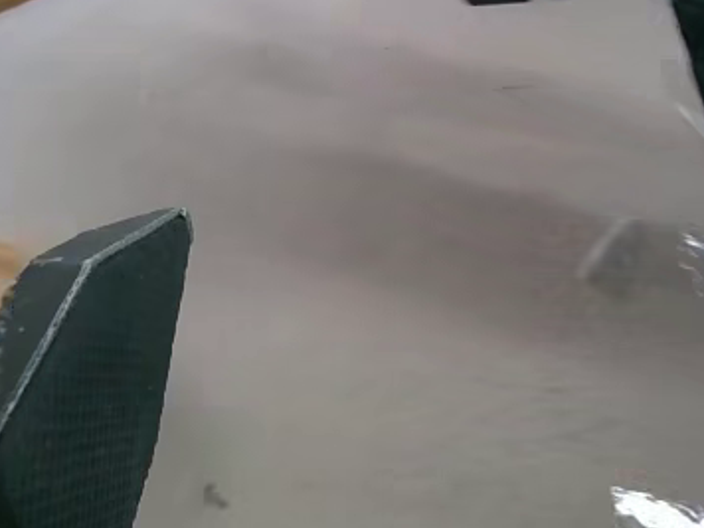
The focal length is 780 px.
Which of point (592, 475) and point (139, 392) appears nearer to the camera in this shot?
point (139, 392)

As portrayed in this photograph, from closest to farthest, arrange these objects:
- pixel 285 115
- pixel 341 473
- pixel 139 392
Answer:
pixel 139 392
pixel 341 473
pixel 285 115

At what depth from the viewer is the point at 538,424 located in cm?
24.1

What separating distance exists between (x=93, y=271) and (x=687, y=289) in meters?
0.268

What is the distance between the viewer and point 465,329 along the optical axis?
10.62 inches

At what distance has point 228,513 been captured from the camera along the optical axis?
207 millimetres

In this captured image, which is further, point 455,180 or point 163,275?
point 455,180

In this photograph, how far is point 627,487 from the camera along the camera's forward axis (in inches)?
8.89

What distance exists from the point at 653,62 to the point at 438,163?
19.2 cm

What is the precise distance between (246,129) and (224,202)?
0.056 meters

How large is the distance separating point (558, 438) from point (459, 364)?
39mm

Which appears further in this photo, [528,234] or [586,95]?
[586,95]

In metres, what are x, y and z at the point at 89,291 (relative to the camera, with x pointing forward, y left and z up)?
(0.074, 0.024, -0.002)

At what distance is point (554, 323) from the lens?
275 millimetres

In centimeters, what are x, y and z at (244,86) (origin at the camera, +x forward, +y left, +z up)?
(38.3, 5.3, 8.8)

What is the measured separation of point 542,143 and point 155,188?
0.181 meters

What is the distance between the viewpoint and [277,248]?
29.2cm

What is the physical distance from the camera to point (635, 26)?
1.594ft

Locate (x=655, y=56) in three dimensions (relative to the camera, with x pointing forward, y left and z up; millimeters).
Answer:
(454, -185, 126)

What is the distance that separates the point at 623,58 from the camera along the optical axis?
17.70 inches

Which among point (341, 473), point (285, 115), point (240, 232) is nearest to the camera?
point (341, 473)

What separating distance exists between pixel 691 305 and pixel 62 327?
0.267m

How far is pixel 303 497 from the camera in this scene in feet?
0.699
